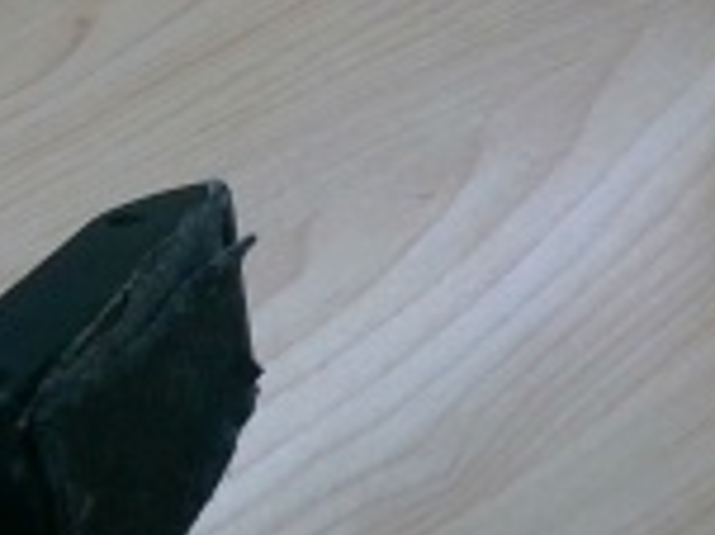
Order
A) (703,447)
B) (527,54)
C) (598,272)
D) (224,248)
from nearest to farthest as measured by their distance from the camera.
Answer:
(224,248), (703,447), (598,272), (527,54)

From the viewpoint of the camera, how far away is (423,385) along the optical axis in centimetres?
23.8

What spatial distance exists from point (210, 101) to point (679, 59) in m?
0.129

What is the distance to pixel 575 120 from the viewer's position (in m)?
0.270

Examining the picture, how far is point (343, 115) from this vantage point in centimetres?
28.1

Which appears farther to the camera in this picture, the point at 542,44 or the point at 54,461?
the point at 542,44

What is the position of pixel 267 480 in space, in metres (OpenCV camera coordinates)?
(-0.018, 0.046, 0.232)

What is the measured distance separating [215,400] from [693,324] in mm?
161

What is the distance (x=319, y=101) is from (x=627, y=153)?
84 mm

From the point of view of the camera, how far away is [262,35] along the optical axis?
11.82 inches

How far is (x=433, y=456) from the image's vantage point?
0.752 ft

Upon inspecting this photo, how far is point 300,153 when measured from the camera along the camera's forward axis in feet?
0.909

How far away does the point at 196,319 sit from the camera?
0.326 ft

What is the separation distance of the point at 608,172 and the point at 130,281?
0.192m

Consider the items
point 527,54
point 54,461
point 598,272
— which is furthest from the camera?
point 527,54

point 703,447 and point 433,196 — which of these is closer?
point 703,447

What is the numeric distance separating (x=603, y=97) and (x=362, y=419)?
4.31 inches

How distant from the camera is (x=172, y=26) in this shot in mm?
306

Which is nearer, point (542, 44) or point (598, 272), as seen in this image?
point (598, 272)

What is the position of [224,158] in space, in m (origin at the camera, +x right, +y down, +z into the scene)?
(-0.033, -0.028, 0.279)

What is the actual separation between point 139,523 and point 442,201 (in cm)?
18.3

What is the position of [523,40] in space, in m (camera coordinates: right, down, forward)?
(0.047, -0.064, 0.287)

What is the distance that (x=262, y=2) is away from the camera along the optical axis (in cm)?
30.7
